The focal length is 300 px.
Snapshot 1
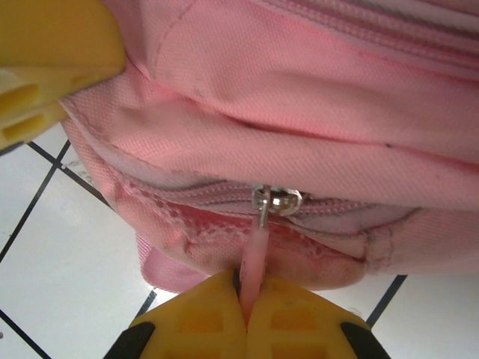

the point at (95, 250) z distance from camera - 17.6 cm
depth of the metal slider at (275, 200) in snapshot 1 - 8.5 cm
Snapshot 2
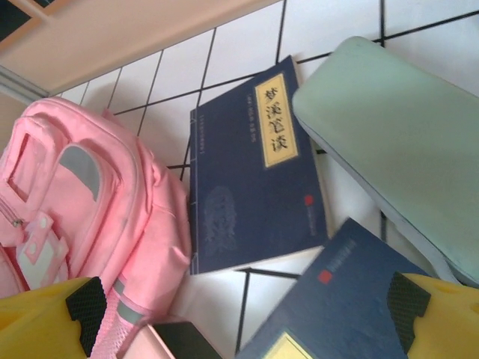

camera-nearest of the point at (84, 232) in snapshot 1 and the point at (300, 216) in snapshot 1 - the point at (300, 216) in snapshot 1
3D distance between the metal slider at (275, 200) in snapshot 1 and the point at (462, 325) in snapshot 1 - 12.0 cm
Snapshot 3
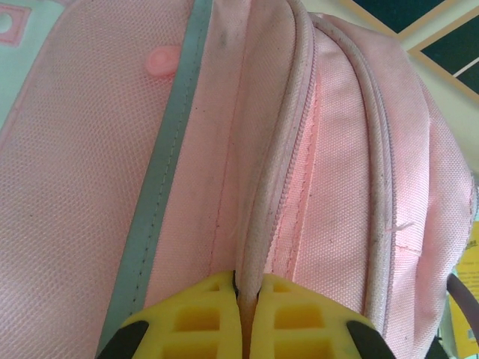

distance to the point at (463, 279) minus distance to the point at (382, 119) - 37.5 cm
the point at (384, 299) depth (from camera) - 9.6 cm
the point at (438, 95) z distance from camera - 43.7 cm
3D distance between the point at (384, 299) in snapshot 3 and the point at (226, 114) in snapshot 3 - 8.5 cm
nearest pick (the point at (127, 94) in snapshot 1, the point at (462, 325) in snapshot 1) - the point at (127, 94) in snapshot 1
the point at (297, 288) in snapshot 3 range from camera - 7.8 cm
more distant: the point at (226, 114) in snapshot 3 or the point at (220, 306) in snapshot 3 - the point at (226, 114) in snapshot 3
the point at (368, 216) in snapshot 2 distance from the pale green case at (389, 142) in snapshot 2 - 5.6 cm
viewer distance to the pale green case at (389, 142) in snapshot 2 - 17.3 cm
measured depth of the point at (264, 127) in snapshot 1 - 7.6 cm
